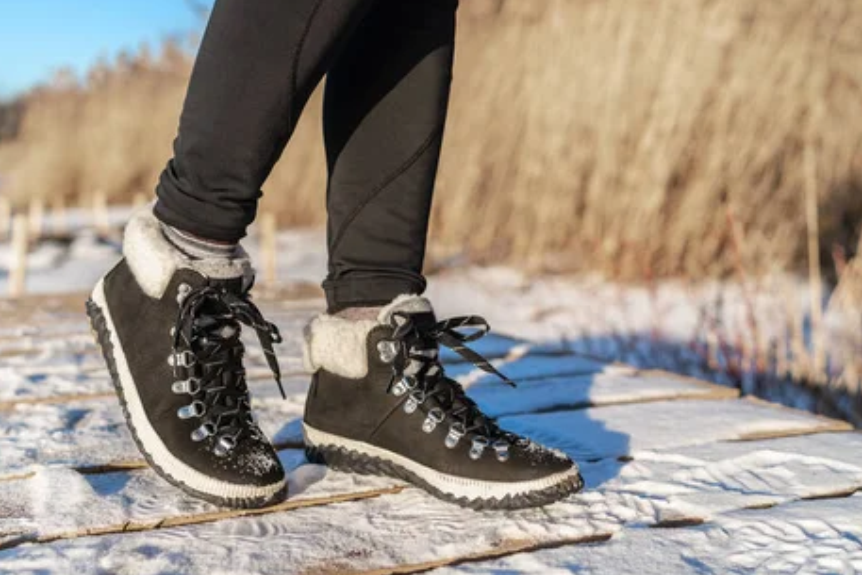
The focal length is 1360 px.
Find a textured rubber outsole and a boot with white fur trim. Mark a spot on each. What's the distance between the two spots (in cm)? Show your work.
Textured rubber outsole: pixel (412, 477), depth ~ 124.1 cm
Boot with white fur trim: pixel (187, 364), depth ~ 121.2 cm
Difference in the image plane ~ 22.7 cm
Depth difference = 124.1 - 121.2 = 2.9 cm
Total distance = sqrt(difference in the image plane**2 + depth difference**2) = sqrt(22.7**2 + 2.9**2) = 22.9 cm
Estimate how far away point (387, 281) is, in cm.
131.8
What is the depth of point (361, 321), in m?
1.310
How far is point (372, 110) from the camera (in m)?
1.310
